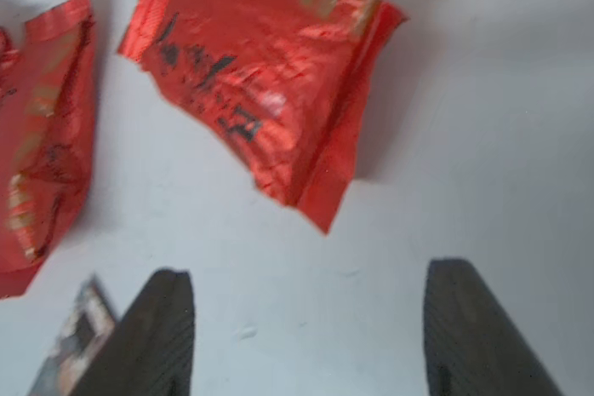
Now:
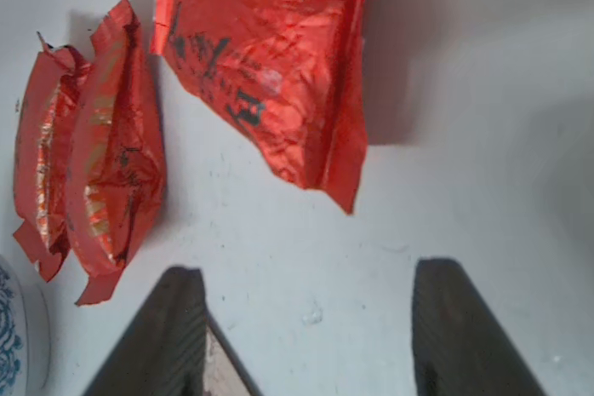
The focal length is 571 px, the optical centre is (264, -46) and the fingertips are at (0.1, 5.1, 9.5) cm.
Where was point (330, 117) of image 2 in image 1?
[319, 146]
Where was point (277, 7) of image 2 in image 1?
[292, 39]
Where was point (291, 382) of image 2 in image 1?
[211, 393]
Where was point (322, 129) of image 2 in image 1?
[310, 155]
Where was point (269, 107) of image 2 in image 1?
[266, 127]
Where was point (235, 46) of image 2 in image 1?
[240, 65]
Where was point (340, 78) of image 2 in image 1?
[336, 113]
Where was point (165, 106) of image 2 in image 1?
[104, 109]
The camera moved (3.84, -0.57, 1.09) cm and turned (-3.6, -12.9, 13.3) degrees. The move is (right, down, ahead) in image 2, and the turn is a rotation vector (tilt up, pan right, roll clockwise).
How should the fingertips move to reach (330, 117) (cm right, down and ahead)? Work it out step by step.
Match in image 1: (319, 146)
Lens distortion: small
Corrected for the turn = (319, 146) rotated by (3.6, 12.9, -13.3) degrees = (492, 83)
Disparity in x = 492 - 330 = 162 px
Pixels from centre = 492 - 264 = 228 px
Depth = (focal length · move right - pixels from centre · move ahead) / disparity = (571 · 3.84 - 228 · 1.09) / 162 = (2192.64 - 248.52) / 162 = 1944.12 / 162 = 12.0 cm
Right of the camera ≈ 1.4 cm
Down from the camera ≈ 3.2 cm
Offset = (right, down, depth) - fingertips = (1.4, 3.2, 12.0) - (0.1, 5.1, 9.5) = (1.3, -1.9, 2.5) cm
Would closing now pinch that exact spot? no
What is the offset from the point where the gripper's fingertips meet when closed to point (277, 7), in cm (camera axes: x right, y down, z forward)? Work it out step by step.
Match in image 1: (292, 39)
Lens distortion: small
Corrected for the turn = (292, 39) rotated by (3.6, 12.9, -13.3) degrees = (438, -19)
Disparity in x = 438 - 277 = 161 px
Pixels from centre = 438 - 264 = 174 px
Depth = (focal length · move right - pixels from centre · move ahead) / disparity = (571 · 3.84 - 174 · 1.09) / 161 = (2192.64 - 189.66) / 161 = 2002.98 / 161 = 12.4 cm
Right of the camera = (x - centre x) · depth / focal length = (277 - 264) · 12.4 / 571 = 0.3 cm
Down from the camera = (y - centre y) · depth / focal length = (7 - (-46)) · 12.4 / 571 = 1.2 cm
Offset = (right, down, depth) - fingertips = (0.3, 1.2, 12.4) - (0.1, 5.1, 9.5) = (0.2, -3.9, 2.9) cm
Would closing now pinch that exact spot? no
